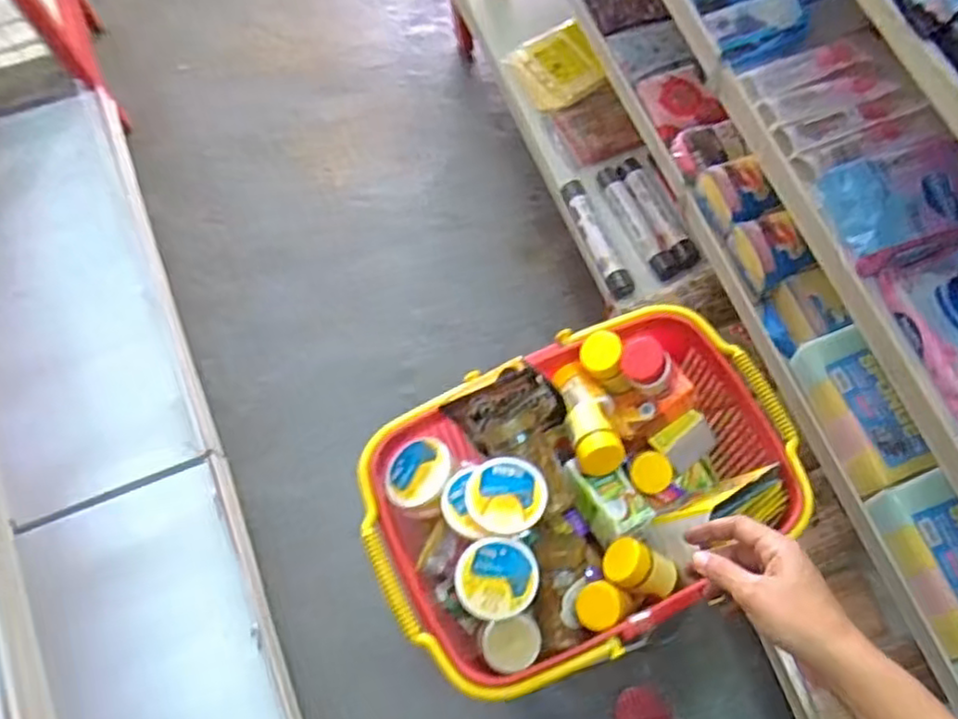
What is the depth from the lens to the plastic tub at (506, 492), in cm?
63.7
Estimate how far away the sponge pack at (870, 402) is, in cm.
87.0
